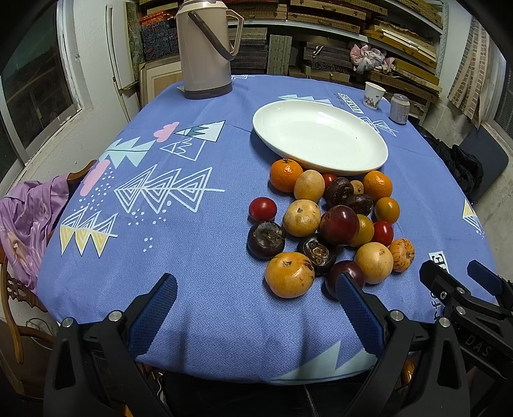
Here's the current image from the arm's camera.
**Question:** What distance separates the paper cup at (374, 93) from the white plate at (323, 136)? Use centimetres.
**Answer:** About 36.2 cm, straight-line.

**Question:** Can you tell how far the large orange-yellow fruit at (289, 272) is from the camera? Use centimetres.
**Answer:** That's 16.1 cm.

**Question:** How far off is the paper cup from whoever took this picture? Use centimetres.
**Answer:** I'd estimate 45.3 cm.

